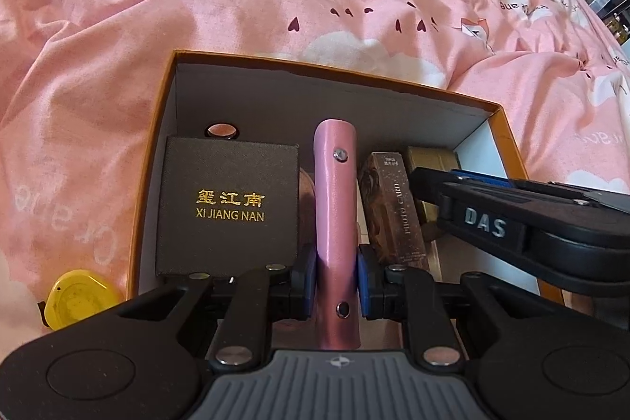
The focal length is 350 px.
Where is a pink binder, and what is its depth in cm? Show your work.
Position in the image: (335, 203)
Opposite edges: (316, 235), (357, 234)
Size in pixels = sqrt((357 - 316)^2 + (235 - 234)^2) = 41 px
True size ≈ 1.6 cm
Depth = focal length * true size / size in pixels = 350 * 1.6 / 41 = 13.7 cm
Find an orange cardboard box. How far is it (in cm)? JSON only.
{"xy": [151, 156], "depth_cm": 13.4}
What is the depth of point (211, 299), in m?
0.087
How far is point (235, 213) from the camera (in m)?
0.173
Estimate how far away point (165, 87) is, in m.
0.146
